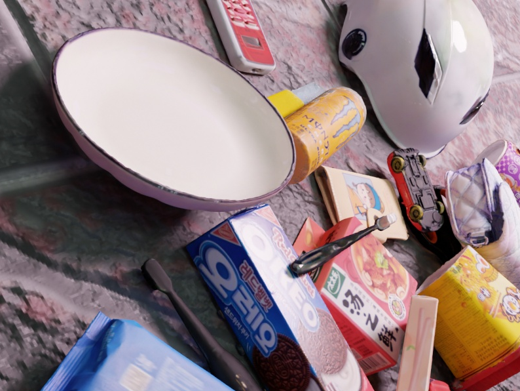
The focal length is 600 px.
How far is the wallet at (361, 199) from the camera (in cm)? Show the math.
Opposite edges: (315, 171), (407, 239)
True span ≈ 12.5 cm
Span in pixels = √((407 - 315)² + (239 - 171)²) = 114 px
Depth = focal length × true span / span in pixels = 600 × 12.5 / 114 = 65.8 cm
